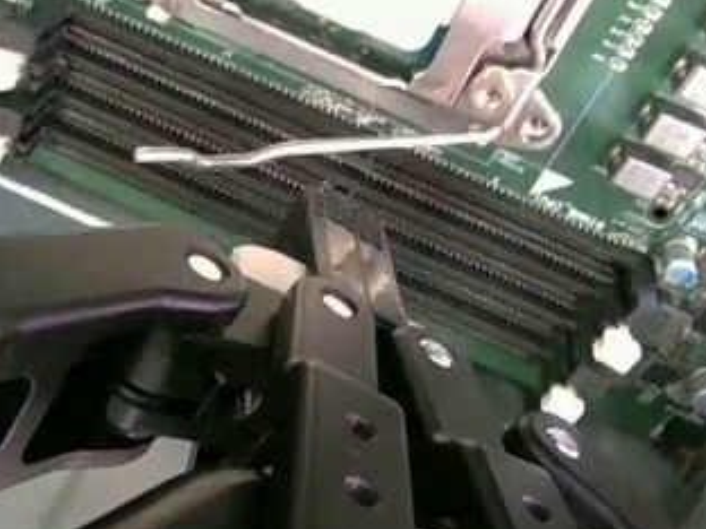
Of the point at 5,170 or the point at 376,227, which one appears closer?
the point at 376,227

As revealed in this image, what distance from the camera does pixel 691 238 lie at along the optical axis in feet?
0.643

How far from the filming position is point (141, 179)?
0.680 feet

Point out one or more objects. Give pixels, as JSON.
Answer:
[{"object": "thin wire lever", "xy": [229, 161]}]

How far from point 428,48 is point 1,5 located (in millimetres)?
93

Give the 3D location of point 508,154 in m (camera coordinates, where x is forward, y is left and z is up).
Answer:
(0.191, -0.032, 0.023)

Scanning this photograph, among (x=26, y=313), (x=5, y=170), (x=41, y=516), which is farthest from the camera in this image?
(x=5, y=170)

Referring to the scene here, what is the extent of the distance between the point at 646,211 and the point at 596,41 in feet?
0.129

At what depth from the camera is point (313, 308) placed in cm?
11.9

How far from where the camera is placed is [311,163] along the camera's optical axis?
0.651 feet

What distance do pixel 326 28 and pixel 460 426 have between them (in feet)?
0.312

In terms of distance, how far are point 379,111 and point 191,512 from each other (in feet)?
0.406

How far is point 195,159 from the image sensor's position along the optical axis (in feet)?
0.652

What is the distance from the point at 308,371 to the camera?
10.0 cm

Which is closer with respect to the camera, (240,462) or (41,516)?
(240,462)

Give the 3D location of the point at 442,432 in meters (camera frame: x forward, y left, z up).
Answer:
(0.109, -0.011, -0.020)

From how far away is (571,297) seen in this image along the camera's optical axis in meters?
0.205

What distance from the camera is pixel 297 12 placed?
0.577 feet
